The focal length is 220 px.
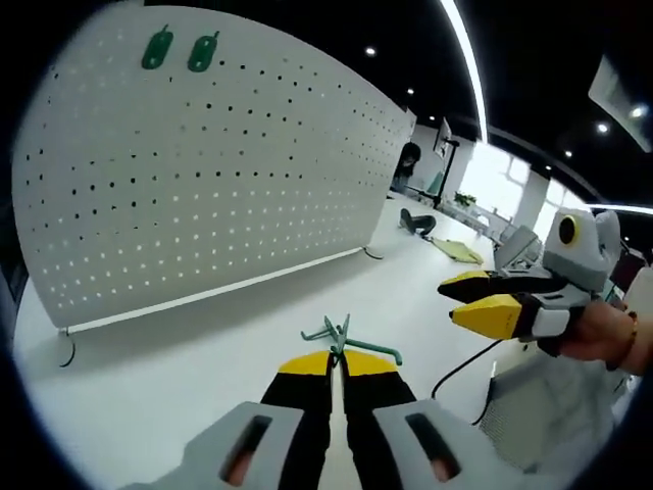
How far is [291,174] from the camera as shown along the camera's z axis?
294 millimetres

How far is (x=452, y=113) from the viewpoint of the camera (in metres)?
3.797

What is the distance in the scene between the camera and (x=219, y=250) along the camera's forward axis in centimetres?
26.8

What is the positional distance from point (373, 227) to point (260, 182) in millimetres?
369

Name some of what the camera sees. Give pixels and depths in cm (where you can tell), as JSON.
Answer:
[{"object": "hook", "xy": [342, 338]}, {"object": "pegboard", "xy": [204, 163], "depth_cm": 19.5}]

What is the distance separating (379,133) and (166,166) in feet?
1.240

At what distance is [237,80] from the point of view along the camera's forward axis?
0.535 ft

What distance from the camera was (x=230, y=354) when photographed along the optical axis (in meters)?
0.215

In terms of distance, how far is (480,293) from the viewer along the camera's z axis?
0.148 m

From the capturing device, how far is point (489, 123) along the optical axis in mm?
3259

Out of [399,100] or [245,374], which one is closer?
[245,374]

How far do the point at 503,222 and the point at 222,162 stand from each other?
607.0 centimetres

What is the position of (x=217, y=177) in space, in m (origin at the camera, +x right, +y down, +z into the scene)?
(-0.133, -0.085, 0.216)

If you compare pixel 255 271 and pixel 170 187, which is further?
pixel 255 271

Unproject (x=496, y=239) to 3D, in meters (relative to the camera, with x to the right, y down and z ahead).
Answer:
(3.801, -0.240, 3.946)

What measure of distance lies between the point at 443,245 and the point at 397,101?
4.891 metres

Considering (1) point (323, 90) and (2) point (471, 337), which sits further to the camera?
(2) point (471, 337)

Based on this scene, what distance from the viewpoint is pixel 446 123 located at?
5.238 feet
